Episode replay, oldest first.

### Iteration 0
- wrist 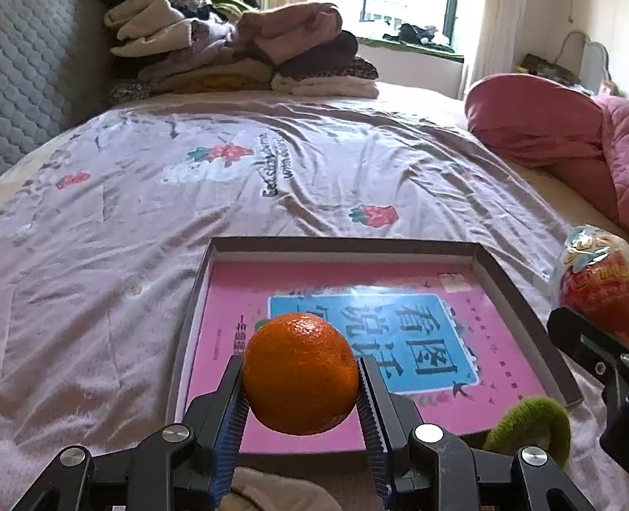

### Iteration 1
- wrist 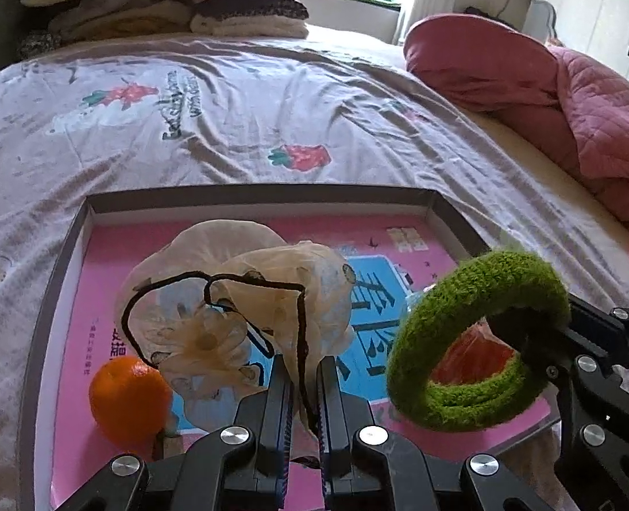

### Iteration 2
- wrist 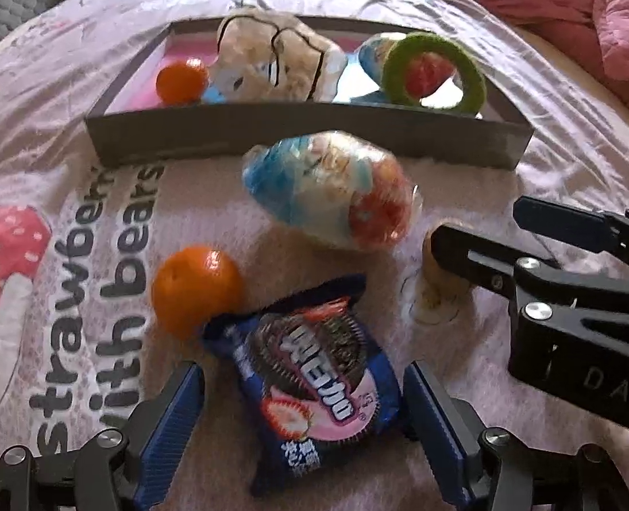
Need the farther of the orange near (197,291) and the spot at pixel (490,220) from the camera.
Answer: spot at pixel (490,220)
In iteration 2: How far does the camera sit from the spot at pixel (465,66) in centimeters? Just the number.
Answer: 21.5
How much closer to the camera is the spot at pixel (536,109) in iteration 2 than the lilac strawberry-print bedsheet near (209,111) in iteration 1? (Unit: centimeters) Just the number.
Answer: 11.7
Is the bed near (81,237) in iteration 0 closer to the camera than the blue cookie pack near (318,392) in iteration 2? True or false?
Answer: False
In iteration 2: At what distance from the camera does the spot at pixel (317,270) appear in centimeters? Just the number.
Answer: 15.8
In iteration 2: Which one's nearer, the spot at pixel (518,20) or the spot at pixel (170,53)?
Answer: spot at pixel (170,53)
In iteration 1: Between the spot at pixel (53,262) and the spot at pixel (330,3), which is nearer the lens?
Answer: spot at pixel (53,262)
